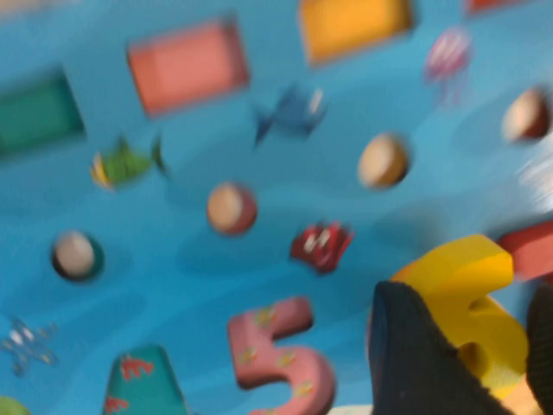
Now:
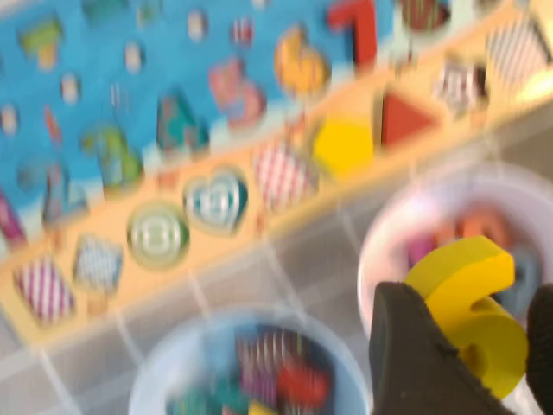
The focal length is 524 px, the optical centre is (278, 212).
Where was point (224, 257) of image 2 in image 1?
out of view
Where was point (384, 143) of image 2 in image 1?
out of view
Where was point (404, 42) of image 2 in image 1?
out of view
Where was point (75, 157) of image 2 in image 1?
out of view
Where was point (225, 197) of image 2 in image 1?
out of view
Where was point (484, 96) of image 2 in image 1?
out of view
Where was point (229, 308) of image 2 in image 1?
out of view
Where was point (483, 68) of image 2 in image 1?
out of view
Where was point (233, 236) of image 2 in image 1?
out of view
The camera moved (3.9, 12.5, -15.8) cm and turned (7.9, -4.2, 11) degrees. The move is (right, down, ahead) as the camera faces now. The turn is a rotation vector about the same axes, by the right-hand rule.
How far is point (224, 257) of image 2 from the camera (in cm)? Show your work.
Same point in image 1: out of view, so can't triangulate
Depth by eye ≈ 30.3 cm
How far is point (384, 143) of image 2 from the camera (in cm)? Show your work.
Same point in image 1: out of view, so can't triangulate
Depth by eye ≈ 29.8 cm
